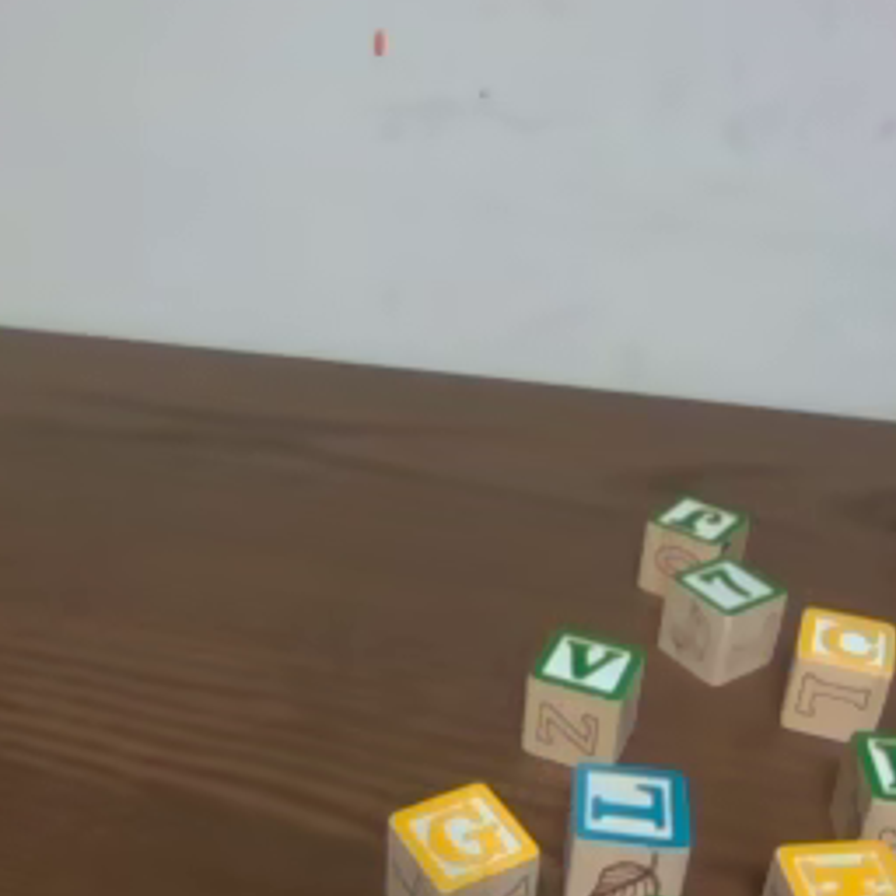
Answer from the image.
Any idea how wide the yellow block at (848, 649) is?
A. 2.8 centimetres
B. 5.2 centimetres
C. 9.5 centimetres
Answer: A
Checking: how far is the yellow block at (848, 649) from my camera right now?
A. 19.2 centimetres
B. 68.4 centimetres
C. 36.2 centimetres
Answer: C
